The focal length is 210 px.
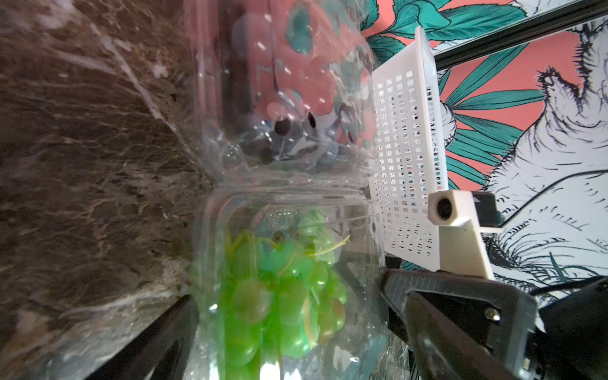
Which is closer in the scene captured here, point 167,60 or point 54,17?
point 54,17

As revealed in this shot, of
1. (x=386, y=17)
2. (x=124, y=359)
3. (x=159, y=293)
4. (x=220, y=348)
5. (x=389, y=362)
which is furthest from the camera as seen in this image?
(x=386, y=17)

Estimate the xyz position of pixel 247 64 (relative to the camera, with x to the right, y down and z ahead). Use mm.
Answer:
(-20, -43, 82)

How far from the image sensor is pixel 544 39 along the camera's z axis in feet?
1.48

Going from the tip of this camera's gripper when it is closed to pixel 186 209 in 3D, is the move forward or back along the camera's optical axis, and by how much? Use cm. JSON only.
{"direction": "forward", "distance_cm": 3.5}

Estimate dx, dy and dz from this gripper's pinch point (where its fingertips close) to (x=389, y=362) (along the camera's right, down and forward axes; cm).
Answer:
(17.0, 26.4, 30.6)

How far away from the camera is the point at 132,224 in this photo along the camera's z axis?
0.357 feet

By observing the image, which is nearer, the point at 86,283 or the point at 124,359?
the point at 124,359

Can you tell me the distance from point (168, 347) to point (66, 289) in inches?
2.12

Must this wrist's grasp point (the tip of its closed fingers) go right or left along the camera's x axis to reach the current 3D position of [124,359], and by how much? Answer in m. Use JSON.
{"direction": "left", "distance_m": 0.051}

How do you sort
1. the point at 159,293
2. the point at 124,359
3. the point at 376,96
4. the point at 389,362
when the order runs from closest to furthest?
the point at 124,359, the point at 159,293, the point at 376,96, the point at 389,362

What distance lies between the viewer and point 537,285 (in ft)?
1.46

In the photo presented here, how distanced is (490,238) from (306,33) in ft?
2.02

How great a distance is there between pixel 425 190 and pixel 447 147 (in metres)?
0.34

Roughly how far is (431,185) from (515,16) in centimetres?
45.8

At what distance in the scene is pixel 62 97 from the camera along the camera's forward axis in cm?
9.2

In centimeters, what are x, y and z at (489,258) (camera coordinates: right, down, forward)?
(44.2, 16.2, 49.2)

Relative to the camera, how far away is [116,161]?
105 mm

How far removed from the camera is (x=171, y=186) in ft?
0.41

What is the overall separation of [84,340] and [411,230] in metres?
0.35

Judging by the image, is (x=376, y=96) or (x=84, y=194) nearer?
(x=84, y=194)

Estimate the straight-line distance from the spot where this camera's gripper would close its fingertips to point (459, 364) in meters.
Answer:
0.06

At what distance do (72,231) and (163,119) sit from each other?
0.07 m

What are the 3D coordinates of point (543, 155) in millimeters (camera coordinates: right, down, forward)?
(514, -55, 446)

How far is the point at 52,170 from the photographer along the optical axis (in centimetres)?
8.9

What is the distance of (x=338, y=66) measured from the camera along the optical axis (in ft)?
0.43

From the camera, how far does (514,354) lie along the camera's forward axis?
0.11m
